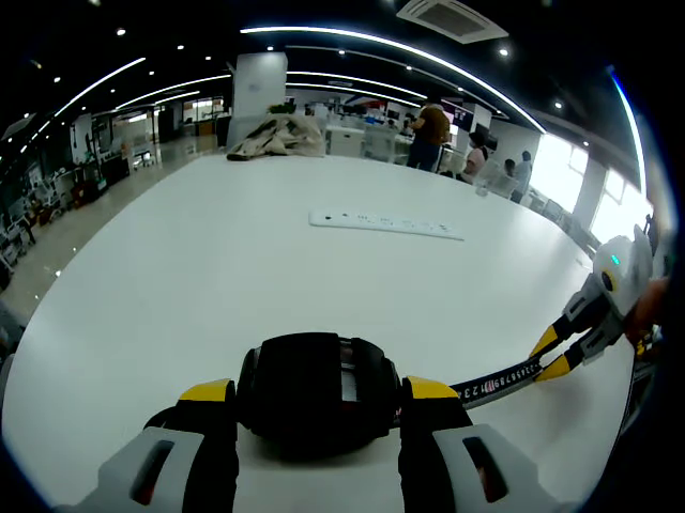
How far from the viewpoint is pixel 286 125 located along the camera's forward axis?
88.9 centimetres

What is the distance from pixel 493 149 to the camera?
295.9 cm

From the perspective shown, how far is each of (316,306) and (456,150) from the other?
12.878 feet

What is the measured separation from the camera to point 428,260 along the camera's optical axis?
0.308 metres

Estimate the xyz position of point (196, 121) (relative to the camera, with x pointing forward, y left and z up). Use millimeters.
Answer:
(4223, 3447, 3940)

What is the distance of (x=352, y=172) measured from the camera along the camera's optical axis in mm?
635

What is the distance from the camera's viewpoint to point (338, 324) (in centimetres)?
20.5

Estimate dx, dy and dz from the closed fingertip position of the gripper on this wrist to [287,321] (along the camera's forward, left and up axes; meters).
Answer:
(0.086, 0.041, 0.013)

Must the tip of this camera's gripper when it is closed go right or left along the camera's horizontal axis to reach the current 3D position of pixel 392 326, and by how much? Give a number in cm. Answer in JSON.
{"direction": "right", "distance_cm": 5.8}

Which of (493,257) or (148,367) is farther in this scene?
(493,257)

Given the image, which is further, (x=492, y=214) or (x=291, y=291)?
(x=492, y=214)

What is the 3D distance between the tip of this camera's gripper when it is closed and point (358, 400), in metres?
0.045

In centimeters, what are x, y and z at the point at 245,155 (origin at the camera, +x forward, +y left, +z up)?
(65.7, 27.8, 39.1)

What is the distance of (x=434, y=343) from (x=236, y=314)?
0.192 metres

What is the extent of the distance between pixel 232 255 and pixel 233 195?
0.217m

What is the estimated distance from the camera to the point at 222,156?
710mm

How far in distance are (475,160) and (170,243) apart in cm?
311.2

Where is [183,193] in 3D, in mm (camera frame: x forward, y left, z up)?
(415, 326, 175)

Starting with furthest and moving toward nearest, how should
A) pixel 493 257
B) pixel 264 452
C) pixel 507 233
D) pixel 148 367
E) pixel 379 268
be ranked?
pixel 507 233 → pixel 493 257 → pixel 379 268 → pixel 148 367 → pixel 264 452

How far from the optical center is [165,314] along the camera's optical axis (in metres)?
0.182

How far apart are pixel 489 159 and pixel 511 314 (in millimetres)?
3194

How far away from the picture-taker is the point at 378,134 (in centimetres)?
278.5

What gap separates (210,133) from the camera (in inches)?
178.31

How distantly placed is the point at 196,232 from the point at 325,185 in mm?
314

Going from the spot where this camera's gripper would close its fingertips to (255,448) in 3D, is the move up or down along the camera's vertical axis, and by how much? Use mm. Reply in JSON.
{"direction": "down", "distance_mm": 60}

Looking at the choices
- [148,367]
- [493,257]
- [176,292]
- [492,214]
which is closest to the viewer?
[148,367]

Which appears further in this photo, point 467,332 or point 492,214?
point 492,214
